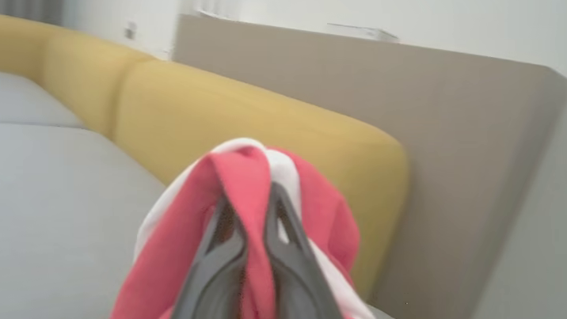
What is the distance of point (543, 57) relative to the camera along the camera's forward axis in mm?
1063

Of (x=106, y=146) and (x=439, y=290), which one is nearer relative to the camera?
(x=439, y=290)

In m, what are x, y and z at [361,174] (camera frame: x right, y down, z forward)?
(0.164, 0.032, 0.837)

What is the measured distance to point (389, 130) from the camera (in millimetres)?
1053

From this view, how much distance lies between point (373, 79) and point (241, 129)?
1.284ft

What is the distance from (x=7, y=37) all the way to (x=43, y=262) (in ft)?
7.228

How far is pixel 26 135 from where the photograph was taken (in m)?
1.190

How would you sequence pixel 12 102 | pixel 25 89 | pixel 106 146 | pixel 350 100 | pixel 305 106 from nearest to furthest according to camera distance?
pixel 305 106
pixel 350 100
pixel 106 146
pixel 12 102
pixel 25 89

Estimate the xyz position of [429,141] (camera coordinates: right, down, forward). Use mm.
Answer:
(356, -44, 977)

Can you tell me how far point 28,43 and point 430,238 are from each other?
2.497 m

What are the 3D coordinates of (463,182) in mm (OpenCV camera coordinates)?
(414, 53, 923)

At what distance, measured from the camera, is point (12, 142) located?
1.105 meters

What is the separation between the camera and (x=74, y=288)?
0.591 m

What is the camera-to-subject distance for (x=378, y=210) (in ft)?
2.994

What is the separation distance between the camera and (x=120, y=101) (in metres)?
1.533

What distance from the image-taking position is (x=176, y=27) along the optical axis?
180.8 cm

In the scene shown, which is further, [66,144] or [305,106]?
[66,144]

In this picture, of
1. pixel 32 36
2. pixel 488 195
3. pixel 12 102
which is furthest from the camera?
pixel 32 36

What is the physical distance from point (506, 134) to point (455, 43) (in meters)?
0.460

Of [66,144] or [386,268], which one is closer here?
[386,268]

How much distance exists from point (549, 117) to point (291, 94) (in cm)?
71.0

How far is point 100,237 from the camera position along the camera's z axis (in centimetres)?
73.5

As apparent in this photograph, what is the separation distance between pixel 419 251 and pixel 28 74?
2476 millimetres
